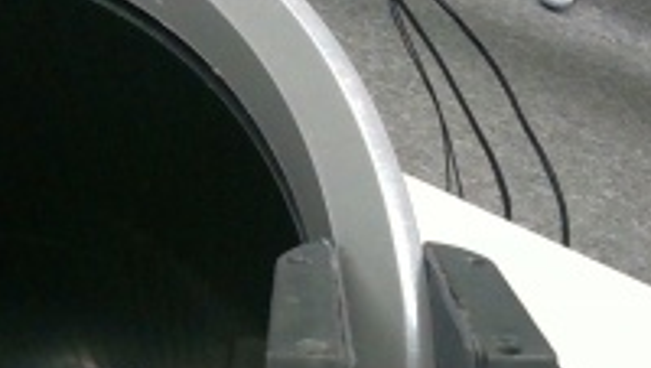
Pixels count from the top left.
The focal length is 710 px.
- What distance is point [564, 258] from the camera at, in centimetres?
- 45.0 centimetres
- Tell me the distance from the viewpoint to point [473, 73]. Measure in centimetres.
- 148.8 centimetres
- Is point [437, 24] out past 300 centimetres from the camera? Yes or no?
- no
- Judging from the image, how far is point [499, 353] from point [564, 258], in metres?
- 0.400 metres
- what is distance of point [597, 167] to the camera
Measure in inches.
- 53.6 inches
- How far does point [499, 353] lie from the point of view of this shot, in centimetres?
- 7.4 centimetres
